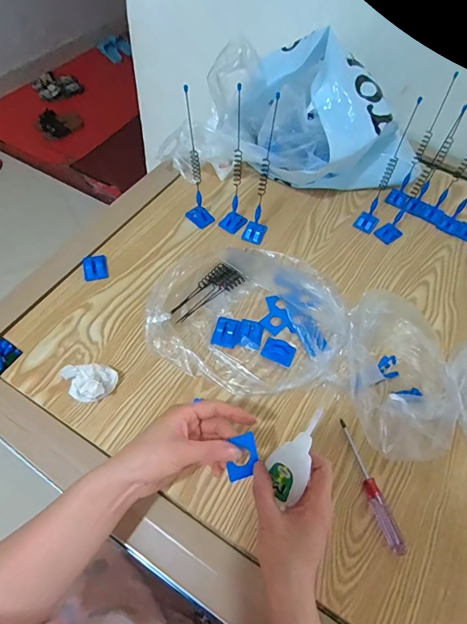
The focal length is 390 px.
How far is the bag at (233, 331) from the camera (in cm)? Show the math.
Opposite edges: (144, 322), (347, 322)
Real size across the view ≈ 29.2 cm
Size in pixels = 347 - 144 = 203 px
Distance = focal length · real size / size in pixels = 390 · 29.2 / 203 = 56.1 cm
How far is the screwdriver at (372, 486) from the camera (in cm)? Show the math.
Opposite edges: (340, 420), (404, 554)
Real size across the view ≈ 17.6 cm
Size in pixels = √((404 - 340)² + (554 - 420)²) = 148 px
Distance = focal length · real size / size in pixels = 390 · 17.6 / 148 = 46.4 cm
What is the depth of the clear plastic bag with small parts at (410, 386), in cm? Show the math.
Opposite edges: (368, 291), (425, 461)
Real size across the view ≈ 23.4 cm
Size in pixels = √((425 - 368)² + (461 - 291)²) = 179 px
Distance = focal length · real size / size in pixels = 390 · 23.4 / 179 = 51.0 cm
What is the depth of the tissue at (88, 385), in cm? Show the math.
Opposite edges: (60, 376), (117, 372)
Real size across the view ≈ 7.1 cm
Size in pixels = √((117 - 60)² + (376 - 372)²) = 57 px
Distance = focal length · real size / size in pixels = 390 · 7.1 / 57 = 48.6 cm
